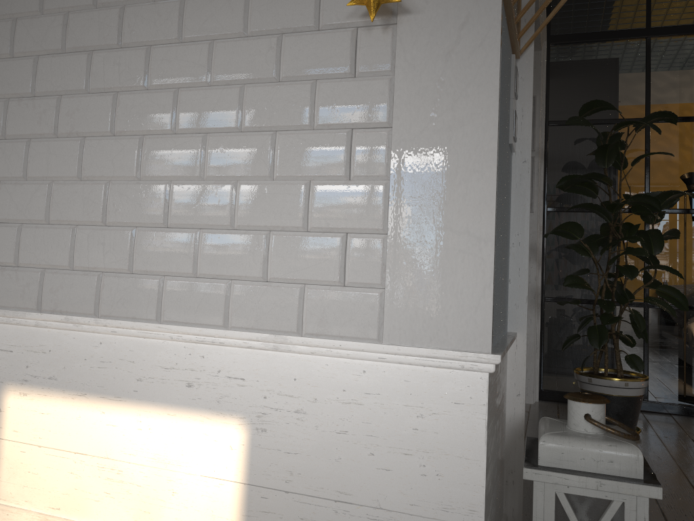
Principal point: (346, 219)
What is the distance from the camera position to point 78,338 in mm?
1589

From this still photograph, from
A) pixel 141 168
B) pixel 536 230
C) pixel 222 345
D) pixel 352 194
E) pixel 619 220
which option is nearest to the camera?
pixel 352 194

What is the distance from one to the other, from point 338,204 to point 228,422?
0.58m

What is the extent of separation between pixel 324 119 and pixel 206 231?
0.40 m

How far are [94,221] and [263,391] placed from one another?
64 centimetres

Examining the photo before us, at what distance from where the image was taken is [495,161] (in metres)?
1.26

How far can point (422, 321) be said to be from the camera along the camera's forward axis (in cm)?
128

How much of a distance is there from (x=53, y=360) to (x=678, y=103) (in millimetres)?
3699

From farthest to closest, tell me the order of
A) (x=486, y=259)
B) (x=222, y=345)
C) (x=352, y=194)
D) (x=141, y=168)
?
(x=141, y=168), (x=222, y=345), (x=352, y=194), (x=486, y=259)

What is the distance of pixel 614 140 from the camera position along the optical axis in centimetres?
333

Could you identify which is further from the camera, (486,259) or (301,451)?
(301,451)

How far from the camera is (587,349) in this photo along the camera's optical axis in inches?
147

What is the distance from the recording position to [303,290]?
54.1 inches

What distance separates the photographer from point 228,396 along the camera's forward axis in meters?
1.43

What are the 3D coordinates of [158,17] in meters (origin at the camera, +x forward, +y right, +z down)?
(1.58, -0.50, -0.53)

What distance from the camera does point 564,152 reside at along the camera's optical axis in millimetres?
3900

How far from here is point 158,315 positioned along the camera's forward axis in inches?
58.7

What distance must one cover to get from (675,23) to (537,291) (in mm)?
1891

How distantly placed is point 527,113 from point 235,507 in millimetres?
1346

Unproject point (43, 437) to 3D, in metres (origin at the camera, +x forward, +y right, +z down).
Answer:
(1.59, -0.81, 0.58)

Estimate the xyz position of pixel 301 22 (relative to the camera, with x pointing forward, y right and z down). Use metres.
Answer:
(1.44, -0.11, -0.47)

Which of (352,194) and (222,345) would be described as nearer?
(352,194)

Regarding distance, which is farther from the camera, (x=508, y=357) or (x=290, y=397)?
(x=508, y=357)
